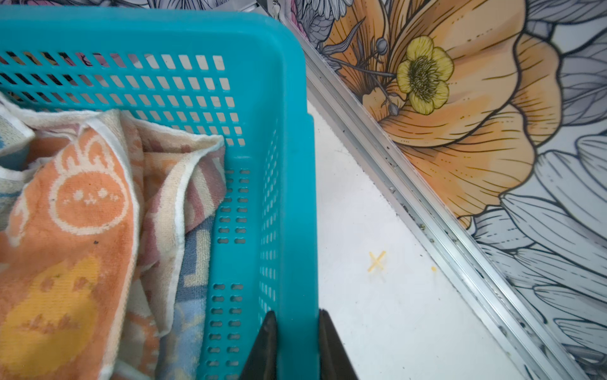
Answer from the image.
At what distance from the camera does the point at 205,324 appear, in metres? 0.168 m.
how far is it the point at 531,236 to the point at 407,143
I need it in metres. 0.144 m.
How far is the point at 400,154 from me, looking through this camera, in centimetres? 28.2 cm.
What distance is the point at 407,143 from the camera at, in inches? 10.5 in.
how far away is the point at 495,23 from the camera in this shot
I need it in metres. 0.143 m.
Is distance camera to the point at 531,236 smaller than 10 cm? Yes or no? No.
